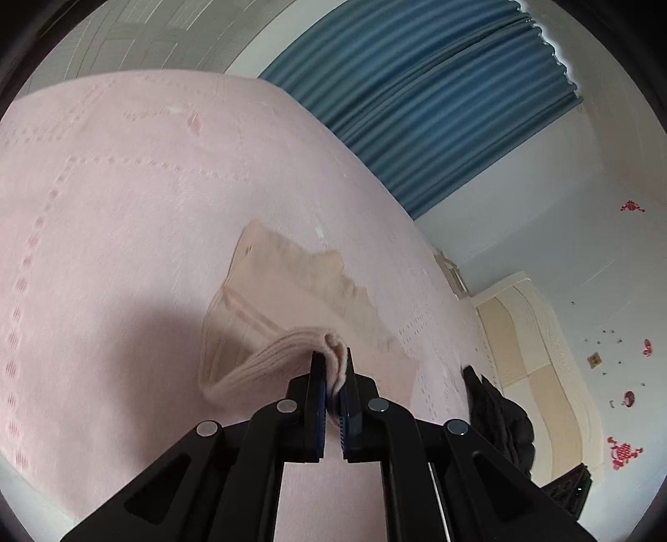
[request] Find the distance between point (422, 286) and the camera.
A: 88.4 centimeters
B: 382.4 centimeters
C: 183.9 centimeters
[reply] A: 88.4 centimeters
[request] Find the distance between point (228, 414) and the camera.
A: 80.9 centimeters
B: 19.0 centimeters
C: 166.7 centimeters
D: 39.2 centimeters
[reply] B: 19.0 centimeters
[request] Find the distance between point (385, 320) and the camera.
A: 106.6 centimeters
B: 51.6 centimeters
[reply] B: 51.6 centimeters
